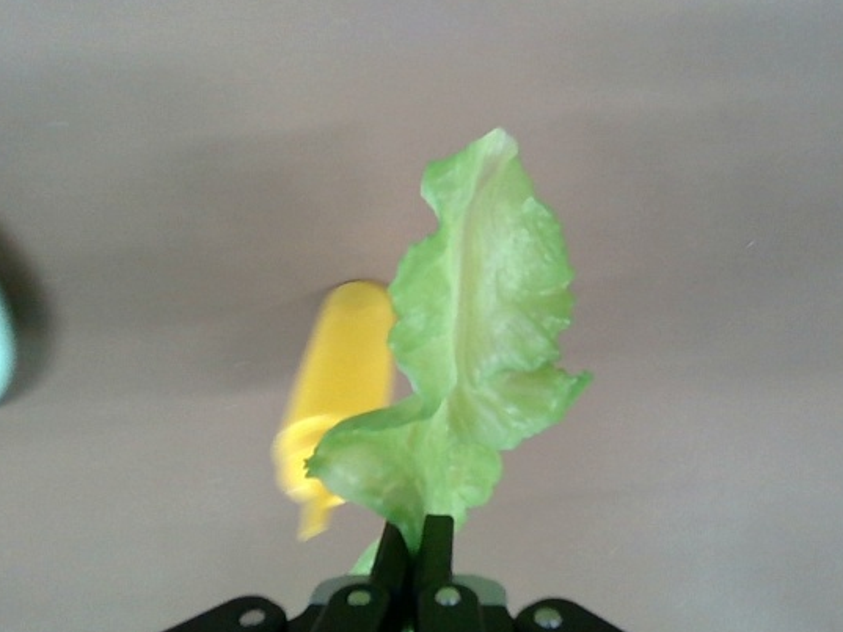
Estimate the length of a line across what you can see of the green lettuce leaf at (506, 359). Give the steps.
True size ≈ 5.1 cm
Opposite edges: (397, 315), (580, 390)
Size in pixels = sqrt((580 - 397)^2 + (390 - 315)^2) = 198 px
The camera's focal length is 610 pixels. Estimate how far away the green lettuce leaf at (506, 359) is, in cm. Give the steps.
Distance from the camera = focal length * true size / size in pixels = 610 * 5.1 / 198 = 15.7 cm
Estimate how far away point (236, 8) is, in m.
0.302
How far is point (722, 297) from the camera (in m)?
0.402
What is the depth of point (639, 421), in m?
0.459
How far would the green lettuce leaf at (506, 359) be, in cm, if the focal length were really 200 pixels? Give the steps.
Distance from the camera = focal length * true size / size in pixels = 200 * 5.1 / 198 = 5.2 cm
